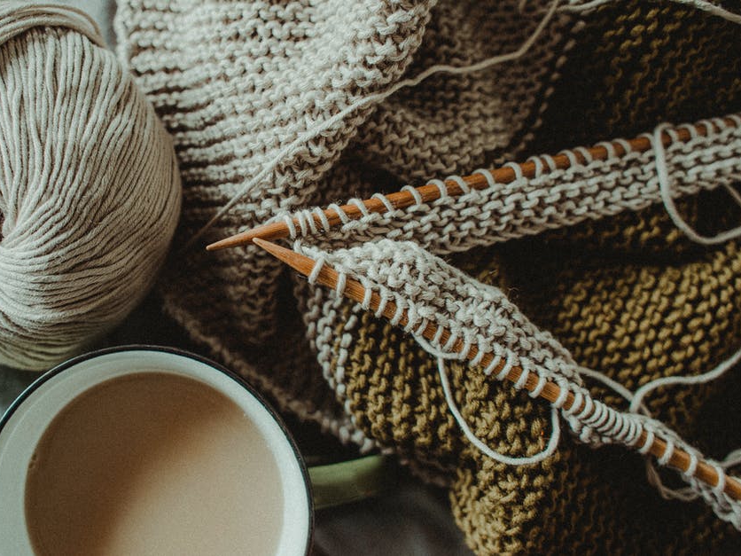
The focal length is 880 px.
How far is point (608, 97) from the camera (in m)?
0.251
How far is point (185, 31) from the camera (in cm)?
25.1
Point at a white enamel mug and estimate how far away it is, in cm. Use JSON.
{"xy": [98, 371], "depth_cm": 22.7}
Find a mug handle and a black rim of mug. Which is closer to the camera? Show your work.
Mug handle: at (349, 481), depth ≈ 25.9 cm
Black rim of mug: at (114, 350), depth ≈ 21.9 cm
Comparison: 21.9 < 25.9
Closer: black rim of mug
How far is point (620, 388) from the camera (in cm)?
25.0
